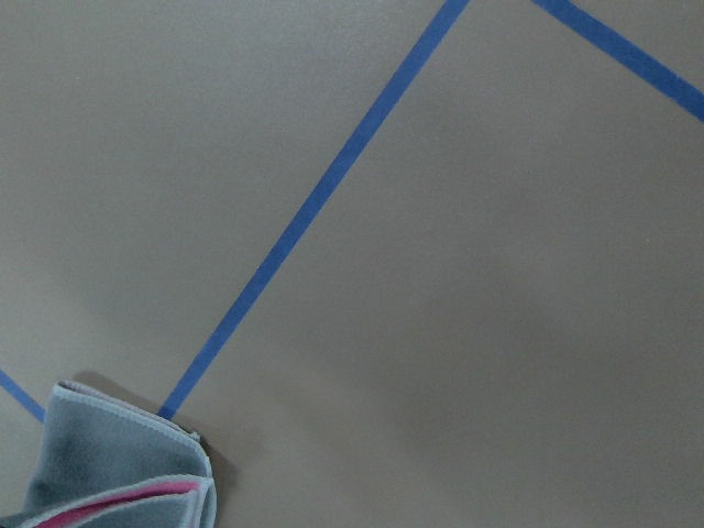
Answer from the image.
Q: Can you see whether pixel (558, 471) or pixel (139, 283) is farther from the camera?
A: Pixel (139, 283).
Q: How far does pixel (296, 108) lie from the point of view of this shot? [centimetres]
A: 28.9 centimeters.
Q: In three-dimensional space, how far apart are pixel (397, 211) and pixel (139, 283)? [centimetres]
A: 17.4 centimeters.
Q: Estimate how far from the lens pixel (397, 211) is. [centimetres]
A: 28.2 centimeters.
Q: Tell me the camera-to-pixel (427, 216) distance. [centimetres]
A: 27.8 centimeters.
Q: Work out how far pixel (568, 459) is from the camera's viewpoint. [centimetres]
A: 27.5 centimeters.
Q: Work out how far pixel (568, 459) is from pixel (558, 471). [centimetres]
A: 0.9 centimeters.
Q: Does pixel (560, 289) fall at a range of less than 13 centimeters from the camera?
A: No.
